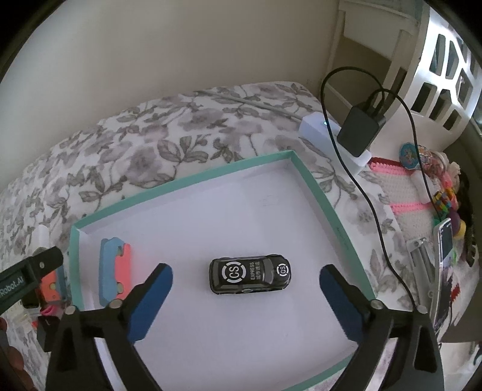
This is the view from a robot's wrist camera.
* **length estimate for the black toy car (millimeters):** 71
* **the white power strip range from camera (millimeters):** 235
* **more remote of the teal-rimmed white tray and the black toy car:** teal-rimmed white tray
